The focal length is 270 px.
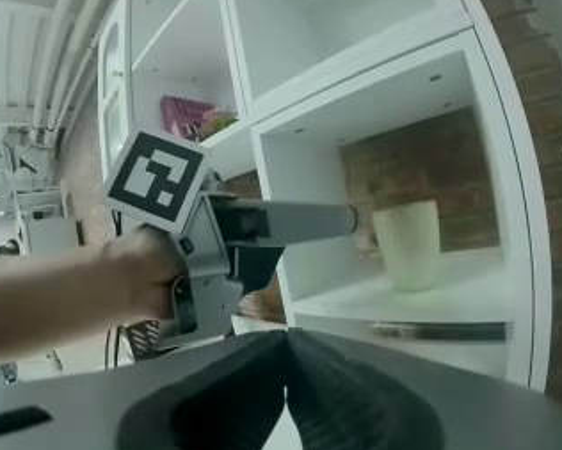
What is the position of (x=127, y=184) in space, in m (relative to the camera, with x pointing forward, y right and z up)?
(0.166, -0.104, 0.026)

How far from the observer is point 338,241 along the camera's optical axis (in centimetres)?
45.6

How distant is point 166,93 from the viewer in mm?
669

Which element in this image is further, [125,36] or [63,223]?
[63,223]

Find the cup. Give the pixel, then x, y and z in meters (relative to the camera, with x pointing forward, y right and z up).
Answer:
[408, 242], at (0.277, 0.139, -0.021)

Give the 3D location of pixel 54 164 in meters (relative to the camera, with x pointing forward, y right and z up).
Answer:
(3.196, -3.314, 0.816)

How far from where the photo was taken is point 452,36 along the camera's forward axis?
0.181 metres

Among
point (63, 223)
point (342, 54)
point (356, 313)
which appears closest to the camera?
point (342, 54)

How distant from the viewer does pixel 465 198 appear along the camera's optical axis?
45.0 cm

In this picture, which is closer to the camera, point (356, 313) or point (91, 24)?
point (356, 313)

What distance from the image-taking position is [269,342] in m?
0.100

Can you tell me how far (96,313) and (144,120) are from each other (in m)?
0.607

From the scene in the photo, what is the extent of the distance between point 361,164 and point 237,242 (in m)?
0.457

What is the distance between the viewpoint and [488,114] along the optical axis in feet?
0.590

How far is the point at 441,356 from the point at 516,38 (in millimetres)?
612

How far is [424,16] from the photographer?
0.188 metres

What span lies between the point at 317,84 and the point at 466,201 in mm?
379

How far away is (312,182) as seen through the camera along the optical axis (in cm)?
41.7
